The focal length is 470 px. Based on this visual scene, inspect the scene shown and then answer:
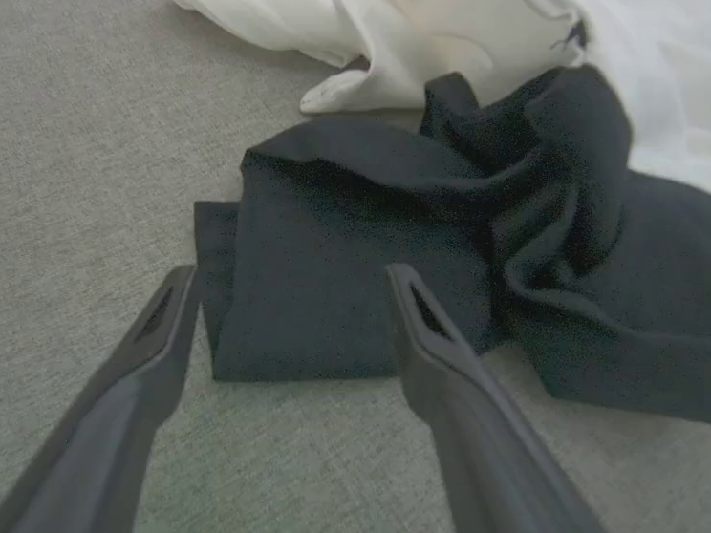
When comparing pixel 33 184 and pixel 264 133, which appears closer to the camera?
pixel 33 184

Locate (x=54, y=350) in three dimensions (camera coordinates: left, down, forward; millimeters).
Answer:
(91, 26, 129)

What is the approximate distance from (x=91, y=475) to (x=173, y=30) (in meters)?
0.210

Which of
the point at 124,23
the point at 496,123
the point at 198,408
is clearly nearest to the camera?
the point at 198,408

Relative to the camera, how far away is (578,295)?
138 millimetres

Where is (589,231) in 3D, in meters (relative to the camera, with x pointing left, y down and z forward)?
(-0.063, -0.010, 0.139)

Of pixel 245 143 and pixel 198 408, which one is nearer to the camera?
pixel 198 408

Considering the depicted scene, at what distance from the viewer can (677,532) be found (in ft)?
0.527

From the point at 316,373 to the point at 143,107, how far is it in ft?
0.422

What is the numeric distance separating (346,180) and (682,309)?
0.339 ft

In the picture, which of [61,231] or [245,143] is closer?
[61,231]

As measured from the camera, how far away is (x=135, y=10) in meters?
0.208

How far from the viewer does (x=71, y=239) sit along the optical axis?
14.5cm

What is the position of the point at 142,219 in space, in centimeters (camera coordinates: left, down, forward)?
(7.5, -1.7, 15.5)

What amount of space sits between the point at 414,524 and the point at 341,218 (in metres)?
0.094

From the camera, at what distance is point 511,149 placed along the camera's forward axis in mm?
160

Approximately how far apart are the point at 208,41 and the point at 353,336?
0.156 meters

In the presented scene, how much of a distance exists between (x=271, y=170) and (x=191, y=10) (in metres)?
0.120

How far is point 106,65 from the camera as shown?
0.186m

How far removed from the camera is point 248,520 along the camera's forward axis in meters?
0.126

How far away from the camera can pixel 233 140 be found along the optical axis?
17.9 cm

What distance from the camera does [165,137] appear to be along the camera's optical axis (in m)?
0.173

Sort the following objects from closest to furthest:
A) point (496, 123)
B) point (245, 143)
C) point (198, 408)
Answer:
point (198, 408) < point (496, 123) < point (245, 143)
